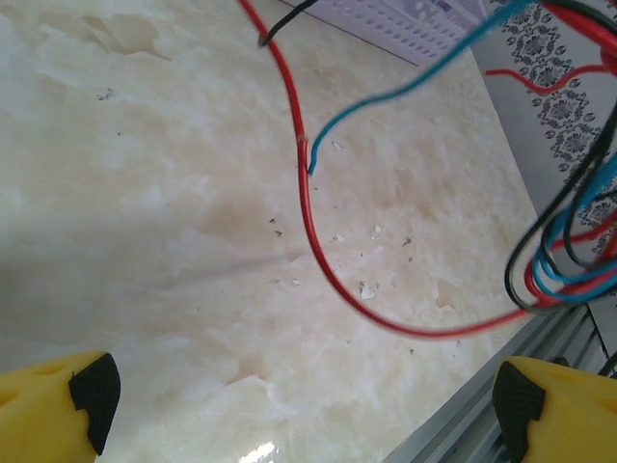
how far till the fingertips are even with the mauve basket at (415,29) 361 millimeters
State the lateral offset of the mauve basket with respect to the gripper tips. 110 millimeters right
Looking at the wrist camera feed, what's the up/down separation between the mauve basket and the gripper's pointing line? 91 millimeters up
